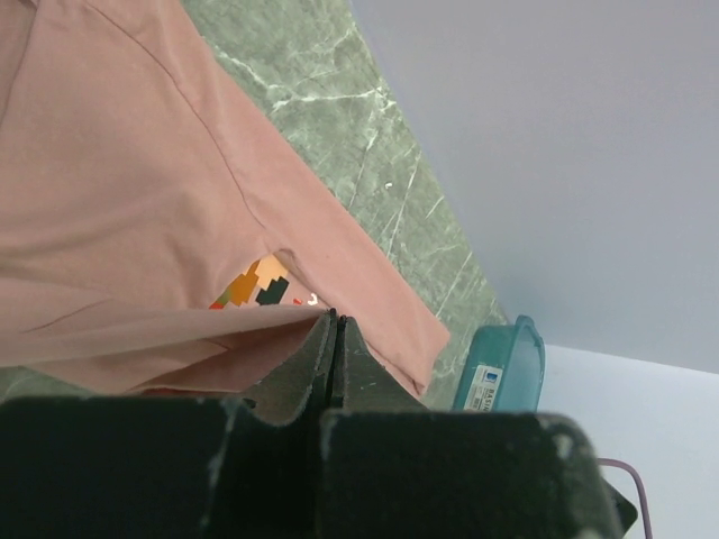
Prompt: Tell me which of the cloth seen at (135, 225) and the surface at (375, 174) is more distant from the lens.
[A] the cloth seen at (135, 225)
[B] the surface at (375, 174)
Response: [B]

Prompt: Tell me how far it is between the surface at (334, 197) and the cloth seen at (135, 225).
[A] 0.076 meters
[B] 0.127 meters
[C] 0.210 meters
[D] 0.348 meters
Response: [C]

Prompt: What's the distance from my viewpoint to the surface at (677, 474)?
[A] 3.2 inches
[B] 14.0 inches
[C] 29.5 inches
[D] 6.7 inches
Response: [C]

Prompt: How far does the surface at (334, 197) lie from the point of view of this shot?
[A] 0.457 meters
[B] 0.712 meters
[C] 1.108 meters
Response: [A]

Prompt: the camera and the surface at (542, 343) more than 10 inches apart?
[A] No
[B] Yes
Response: [B]

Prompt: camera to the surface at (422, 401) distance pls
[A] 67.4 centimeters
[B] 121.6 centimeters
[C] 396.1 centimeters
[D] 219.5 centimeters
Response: [A]

